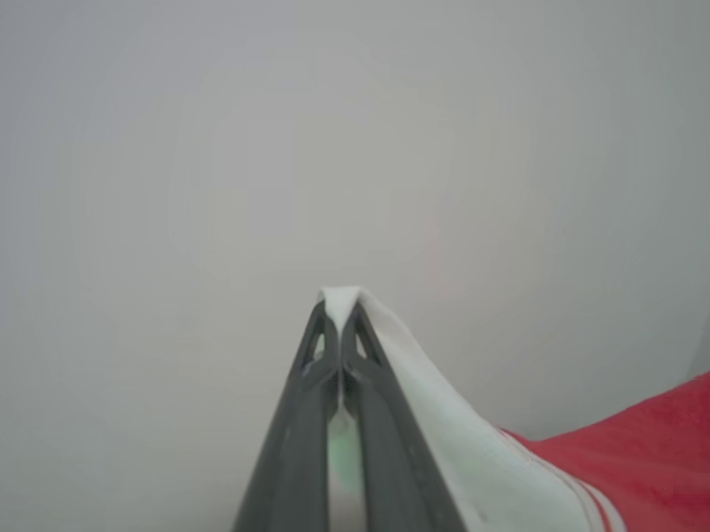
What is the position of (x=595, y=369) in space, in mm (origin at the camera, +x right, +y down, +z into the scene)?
(371, 161, 570)

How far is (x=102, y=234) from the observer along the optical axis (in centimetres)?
32.9

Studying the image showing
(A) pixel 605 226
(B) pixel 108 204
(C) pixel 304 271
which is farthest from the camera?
(A) pixel 605 226

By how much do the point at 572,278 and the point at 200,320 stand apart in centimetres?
47.9

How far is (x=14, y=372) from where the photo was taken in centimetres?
34.2

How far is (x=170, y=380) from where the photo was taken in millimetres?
394

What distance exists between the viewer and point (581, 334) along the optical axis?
0.535m

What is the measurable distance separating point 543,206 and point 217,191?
40.3 cm

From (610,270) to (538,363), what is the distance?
0.169m

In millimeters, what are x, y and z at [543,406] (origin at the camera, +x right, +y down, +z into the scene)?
(288, 215, 567)

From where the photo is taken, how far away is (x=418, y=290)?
0.445 meters

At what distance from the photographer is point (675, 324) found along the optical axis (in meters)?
0.597

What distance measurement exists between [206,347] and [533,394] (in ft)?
1.540

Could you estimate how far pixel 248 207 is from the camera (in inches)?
14.29

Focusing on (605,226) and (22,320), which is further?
(605,226)

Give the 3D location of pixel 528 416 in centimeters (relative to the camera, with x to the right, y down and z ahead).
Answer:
(26.5, 23.1, 56.8)

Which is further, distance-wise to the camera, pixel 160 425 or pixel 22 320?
pixel 160 425

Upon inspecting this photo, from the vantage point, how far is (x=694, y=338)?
63.5 centimetres

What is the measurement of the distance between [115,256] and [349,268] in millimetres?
238

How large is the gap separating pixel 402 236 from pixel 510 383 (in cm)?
28.3

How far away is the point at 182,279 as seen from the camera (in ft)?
1.192

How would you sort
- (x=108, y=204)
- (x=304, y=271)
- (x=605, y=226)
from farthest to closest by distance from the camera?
1. (x=605, y=226)
2. (x=304, y=271)
3. (x=108, y=204)
